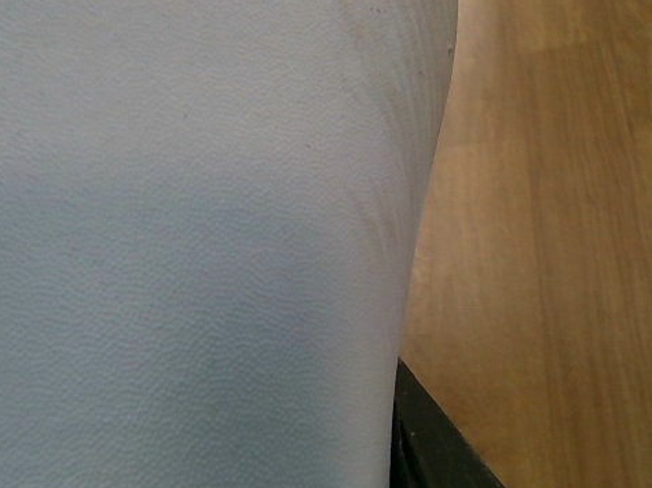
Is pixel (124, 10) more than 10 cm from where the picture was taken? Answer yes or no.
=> No
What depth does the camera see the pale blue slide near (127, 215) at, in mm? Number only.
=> 59
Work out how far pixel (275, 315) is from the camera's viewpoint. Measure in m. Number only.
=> 0.061
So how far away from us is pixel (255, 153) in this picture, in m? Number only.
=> 0.062
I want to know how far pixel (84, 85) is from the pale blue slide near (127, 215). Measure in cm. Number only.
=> 1.6
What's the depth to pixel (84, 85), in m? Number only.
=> 0.060
